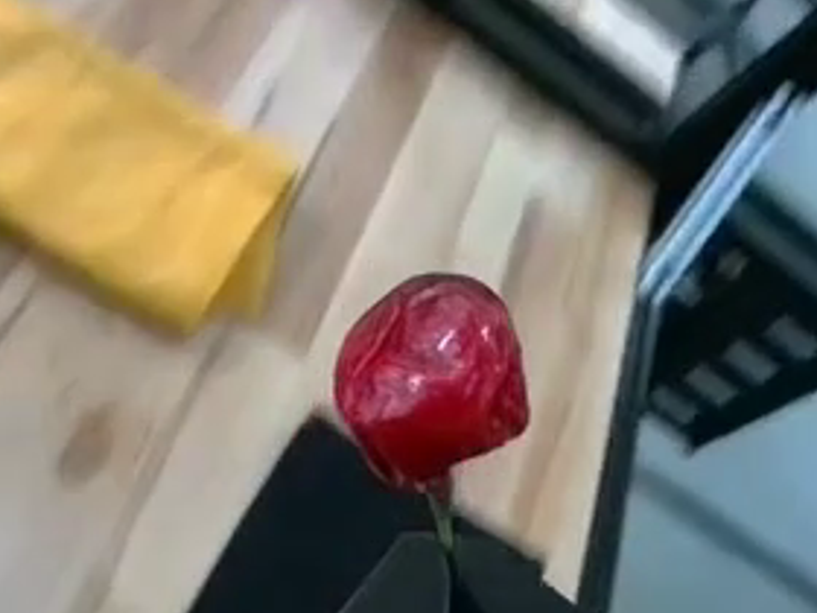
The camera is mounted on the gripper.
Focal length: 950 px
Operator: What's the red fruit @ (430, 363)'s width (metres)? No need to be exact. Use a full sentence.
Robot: The red fruit @ (430, 363) has a width of 0.02 metres.
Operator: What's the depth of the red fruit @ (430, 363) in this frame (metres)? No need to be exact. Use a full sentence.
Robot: The estimated depth of the red fruit @ (430, 363) from the camera is 0.10 metres.
